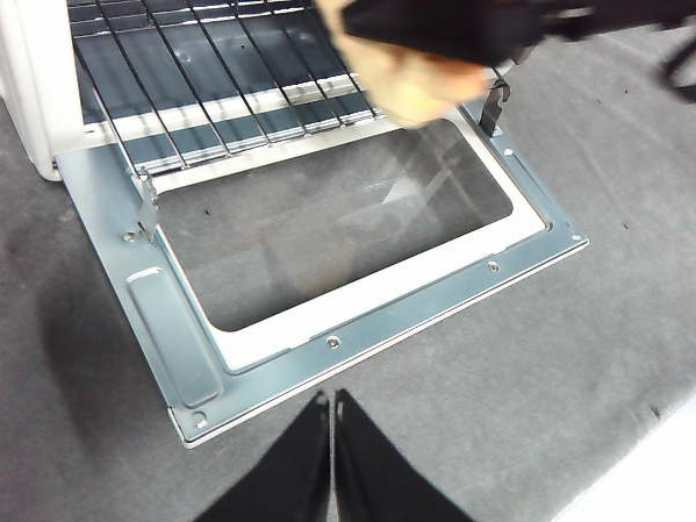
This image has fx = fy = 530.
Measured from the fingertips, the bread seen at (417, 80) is 165 millimeters away.
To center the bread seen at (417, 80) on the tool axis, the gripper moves 39 millimeters right and 72 millimeters up.
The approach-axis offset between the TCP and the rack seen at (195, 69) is 260 millimeters.
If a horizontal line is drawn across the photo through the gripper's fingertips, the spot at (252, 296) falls above it.
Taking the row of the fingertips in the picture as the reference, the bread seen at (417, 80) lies above it.
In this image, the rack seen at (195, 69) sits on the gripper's left.
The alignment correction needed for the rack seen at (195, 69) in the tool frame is 90 millimeters left and 79 millimeters up.
